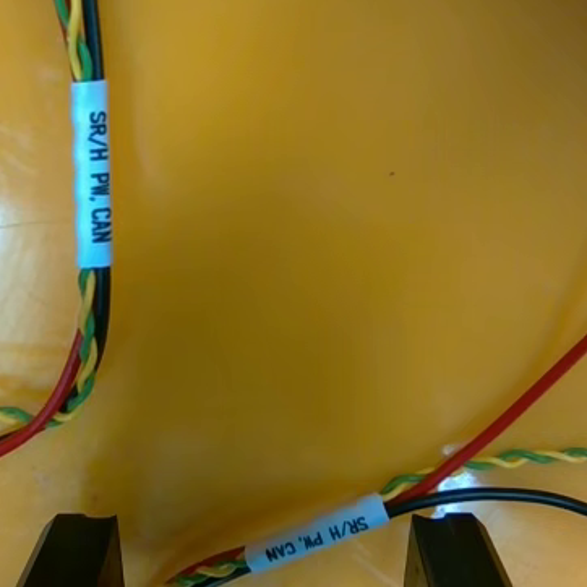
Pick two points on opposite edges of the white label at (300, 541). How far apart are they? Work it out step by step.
Real size ~ 2.5 cm
Opposite edges: (247, 564), (383, 507)
Apparent size = sqrt((383 - 247)**2 + (564 - 507)**2) = 147 px
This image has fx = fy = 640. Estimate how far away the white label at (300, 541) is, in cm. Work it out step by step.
Distance = focal length * real size / apparent size = 640 * 2.5 / 147 = 10.9 cm
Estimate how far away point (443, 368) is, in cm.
9.9
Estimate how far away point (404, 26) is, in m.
0.082
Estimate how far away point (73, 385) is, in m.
0.092
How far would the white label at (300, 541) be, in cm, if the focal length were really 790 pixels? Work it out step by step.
Distance = focal length * real size / apparent size = 790 * 2.5 / 147 = 13.4 cm
